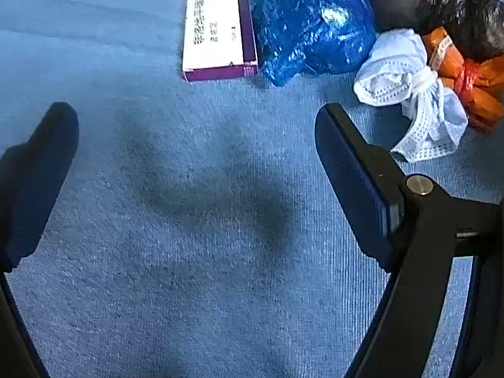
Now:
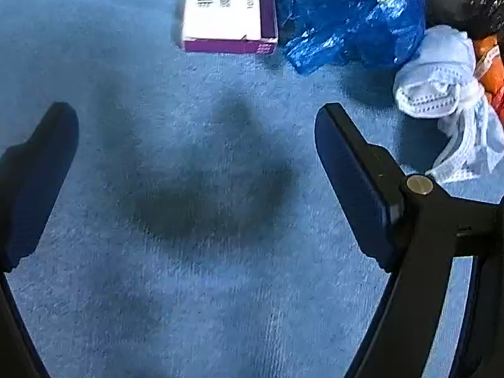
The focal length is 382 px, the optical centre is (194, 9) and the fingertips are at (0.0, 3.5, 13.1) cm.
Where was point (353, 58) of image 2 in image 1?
[324, 69]
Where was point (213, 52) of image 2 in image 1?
[210, 80]
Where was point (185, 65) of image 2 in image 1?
[188, 91]
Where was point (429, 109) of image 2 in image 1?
[389, 98]
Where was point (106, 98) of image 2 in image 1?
[125, 122]
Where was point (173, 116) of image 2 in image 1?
[179, 129]
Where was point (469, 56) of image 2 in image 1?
[416, 49]
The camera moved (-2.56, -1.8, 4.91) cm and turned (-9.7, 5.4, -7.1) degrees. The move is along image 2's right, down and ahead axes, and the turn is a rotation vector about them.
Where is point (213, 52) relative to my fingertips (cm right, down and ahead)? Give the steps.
Same point in image 1: (210, 80)
Lens distortion: small
Without the rotation = (210, 80) rotated by (9.7, -5.4, 7.1) degrees = (169, 14)
Disparity in x = 169 − 213 = -44 px
Pixels from centre = 169 − 194 = -25 px
Depth = (focal length × move right − pixels from centre × move ahead) / disparity = (382 × (-2.56) − (-25) × 4.91) / (-44) = (-977.92 − (-122.75)) / (-44) = -855.17 / (-44) = 19.4 cm
Right of the camera = (x − centre x) × depth / focal length = (213 − 194) × 19.4 / 382 = 1.0 cm
Down from the camera = (y − centre y) × depth / focal length = (52 − 9) × 19.4 / 382 = 2.2 cm
Offset = (right, down, depth) − fingertips = (1.0, 2.2, 19.4) − (0.0, 3.5, 13.1) = (1.0, -1.3, 6.3) cm
Between the fingers? no
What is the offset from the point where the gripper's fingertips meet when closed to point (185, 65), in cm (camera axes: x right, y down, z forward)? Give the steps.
Same point in image 1: (188, 91)
Lens distortion: small
Without the rotation = (188, 91) rotated by (9.7, -5.4, 7.1) degrees = (146, 22)
Disparity in y = 22 − 65 = -43 px
Pixels from centre = 22 − 9 = 13 px
Depth = (focal length × move down − pixels from centre × move ahead) / disparity = (382 × (-1.8) − 13 × 4.91) / (-43) = (-687.6 − 63.83) / (-43) = -751.43 / (-43) = 17.5 cm
Right of the camera = (x − centre x) × depth / focal length = (185 − 194) × 17.5 / 382 = -0.4 cm
Down from the camera = (y − centre y) × depth / focal length = (65 − 9) × 17.5 / 382 = 2.6 cm
Offset = (right, down, depth) − fingertips = (-0.4, 2.6, 17.5) − (0.0, 3.5, 13.1) = (-0.4, -0.9, 4.4) cm
Between the fingers? no
